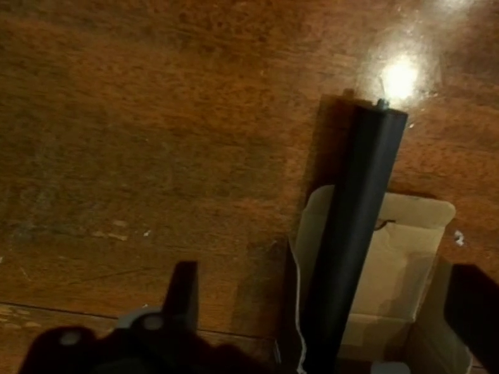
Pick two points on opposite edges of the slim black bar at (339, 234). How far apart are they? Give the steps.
Actual size ≈ 2.4 cm
Opposite edges: (323, 230), (369, 243)
Apparent size = √((369 - 323)² + (243 - 230)²) = 48 px
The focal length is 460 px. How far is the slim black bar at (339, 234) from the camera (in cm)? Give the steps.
Distance = focal length × actual size / apparent size = 460 × 2.4 / 48 = 23.0 cm
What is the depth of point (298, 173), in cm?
25.9
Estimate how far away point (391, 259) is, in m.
0.279
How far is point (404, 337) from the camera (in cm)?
29.9
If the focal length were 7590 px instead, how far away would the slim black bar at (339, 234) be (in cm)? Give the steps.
Distance = focal length × actual size / apparent size = 7590 × 2.4 / 48 = 379.5 cm
